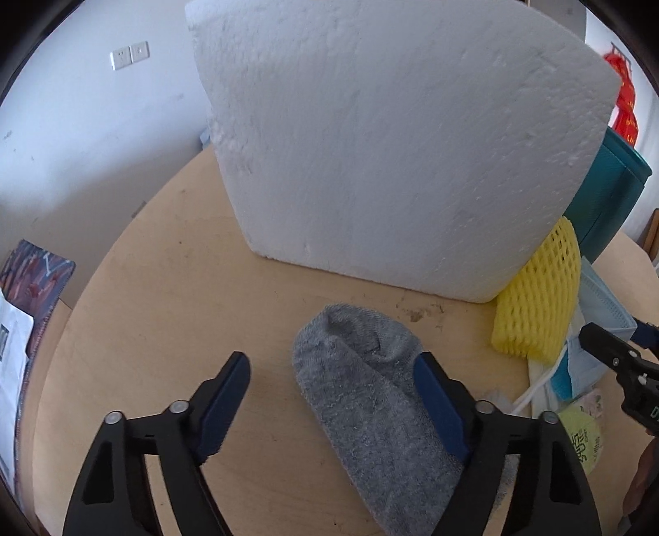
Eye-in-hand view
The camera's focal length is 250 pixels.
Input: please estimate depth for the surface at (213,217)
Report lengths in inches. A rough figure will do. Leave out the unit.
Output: 8
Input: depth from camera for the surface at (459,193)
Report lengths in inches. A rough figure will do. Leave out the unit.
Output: 3
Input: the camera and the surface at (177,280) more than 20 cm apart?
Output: No.
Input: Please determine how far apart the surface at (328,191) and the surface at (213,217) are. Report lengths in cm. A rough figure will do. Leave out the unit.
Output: 13
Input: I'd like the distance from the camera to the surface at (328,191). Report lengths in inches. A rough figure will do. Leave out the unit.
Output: 4
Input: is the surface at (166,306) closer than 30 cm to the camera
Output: Yes.
